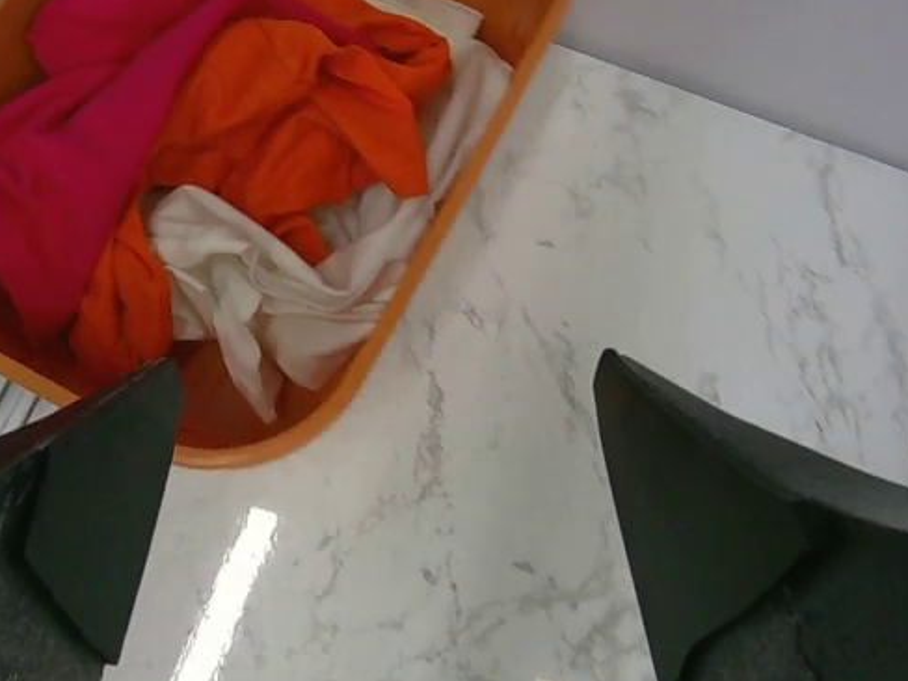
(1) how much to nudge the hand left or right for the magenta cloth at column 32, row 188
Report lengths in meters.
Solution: 0.18m to the left.
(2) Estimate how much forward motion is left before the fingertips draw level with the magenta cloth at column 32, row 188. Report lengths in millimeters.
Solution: Approximately 198mm.
